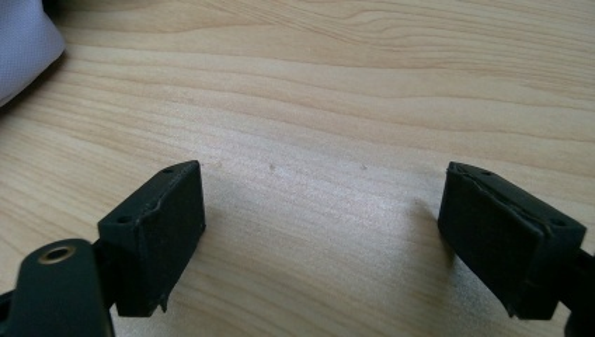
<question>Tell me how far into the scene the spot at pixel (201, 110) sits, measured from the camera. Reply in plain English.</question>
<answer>The spot at pixel (201, 110) sits 4.8 inches from the camera.</answer>
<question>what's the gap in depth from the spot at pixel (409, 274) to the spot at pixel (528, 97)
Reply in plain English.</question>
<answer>Relative to the spot at pixel (409, 274), the spot at pixel (528, 97) is further back by 1.3 inches.</answer>
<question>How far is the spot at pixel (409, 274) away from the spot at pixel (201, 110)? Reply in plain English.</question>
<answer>The vector from the spot at pixel (409, 274) to the spot at pixel (201, 110) has a length of 3.8 inches.</answer>
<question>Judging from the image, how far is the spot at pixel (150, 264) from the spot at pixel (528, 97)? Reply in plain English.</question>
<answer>The 3D distance between the spot at pixel (150, 264) and the spot at pixel (528, 97) comes to 5.9 inches.</answer>
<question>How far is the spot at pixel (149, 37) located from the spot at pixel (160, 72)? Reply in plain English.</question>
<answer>The distance separating the spot at pixel (149, 37) and the spot at pixel (160, 72) is roughly 0.9 inches.</answer>
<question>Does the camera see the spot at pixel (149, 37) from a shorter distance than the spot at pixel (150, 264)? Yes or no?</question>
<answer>no</answer>
